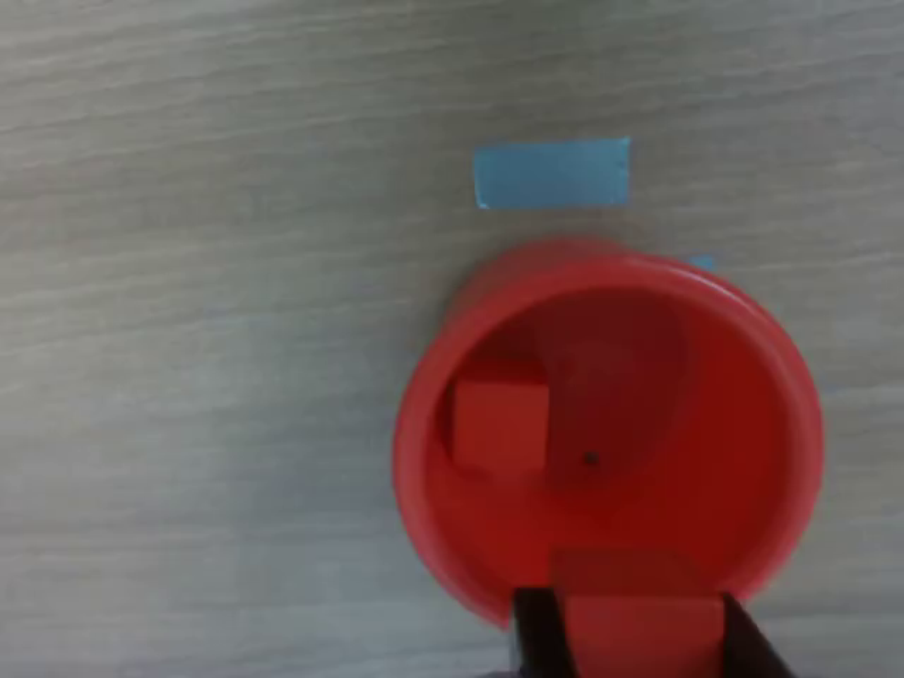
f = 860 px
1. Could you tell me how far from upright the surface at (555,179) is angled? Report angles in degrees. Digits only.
90
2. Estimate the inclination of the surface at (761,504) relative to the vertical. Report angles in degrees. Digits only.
5
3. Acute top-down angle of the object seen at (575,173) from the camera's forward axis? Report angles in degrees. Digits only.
89
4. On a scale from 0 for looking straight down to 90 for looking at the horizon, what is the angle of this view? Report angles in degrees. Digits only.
17
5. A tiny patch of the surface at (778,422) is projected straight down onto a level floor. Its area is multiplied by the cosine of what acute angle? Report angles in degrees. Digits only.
86
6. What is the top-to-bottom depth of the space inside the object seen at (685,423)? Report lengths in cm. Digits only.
7.0
